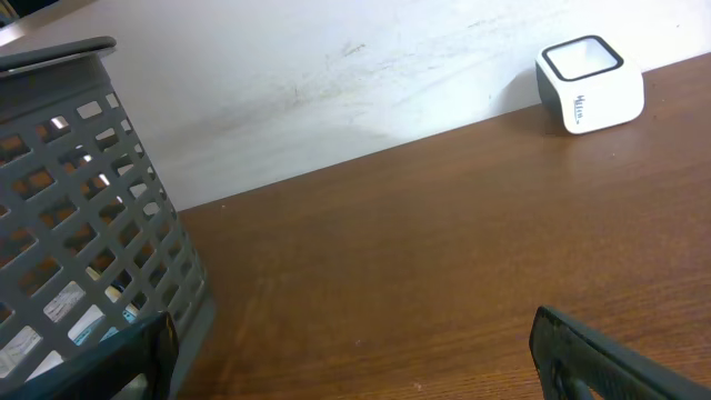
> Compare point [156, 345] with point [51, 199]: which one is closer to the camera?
Point [156, 345].
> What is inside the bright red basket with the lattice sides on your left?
The lattice-sided basket is grey, not red, and some white and blue items can be seen through its holes.
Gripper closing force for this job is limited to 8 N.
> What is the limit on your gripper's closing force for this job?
My gripper's closing force is limited to 8 N.
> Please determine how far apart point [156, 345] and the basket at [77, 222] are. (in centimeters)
22.5 cm.
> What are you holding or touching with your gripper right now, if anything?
My gripper doesn't appear to be holding or touching anything.
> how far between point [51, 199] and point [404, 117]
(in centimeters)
48.7 cm.
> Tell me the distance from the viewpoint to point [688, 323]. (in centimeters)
23.2 cm.
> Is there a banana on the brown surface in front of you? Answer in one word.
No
